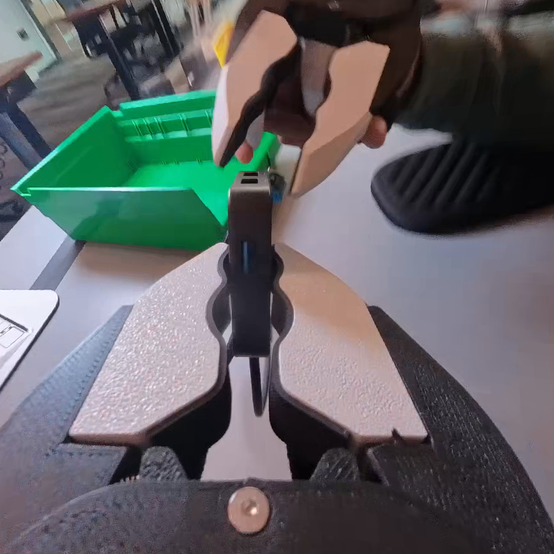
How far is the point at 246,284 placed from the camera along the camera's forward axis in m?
0.114

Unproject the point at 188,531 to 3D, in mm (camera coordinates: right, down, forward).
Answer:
(-13, 35, 47)

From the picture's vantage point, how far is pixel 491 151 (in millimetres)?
381

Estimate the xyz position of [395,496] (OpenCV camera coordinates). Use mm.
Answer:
(17, 32, 54)

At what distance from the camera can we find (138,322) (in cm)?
8.6

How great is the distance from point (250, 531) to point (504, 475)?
43 millimetres

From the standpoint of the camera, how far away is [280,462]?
247 mm

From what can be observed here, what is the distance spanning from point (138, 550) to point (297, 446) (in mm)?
38

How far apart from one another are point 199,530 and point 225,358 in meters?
0.035

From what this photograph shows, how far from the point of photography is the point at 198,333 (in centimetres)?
8.5

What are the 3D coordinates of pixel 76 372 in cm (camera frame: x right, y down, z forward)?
(-4.4, 2.1, 7.2)

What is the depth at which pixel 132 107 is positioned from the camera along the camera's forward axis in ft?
1.679

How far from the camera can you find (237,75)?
17.9cm

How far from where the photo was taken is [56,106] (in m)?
3.682

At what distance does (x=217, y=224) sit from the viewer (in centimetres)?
35.4
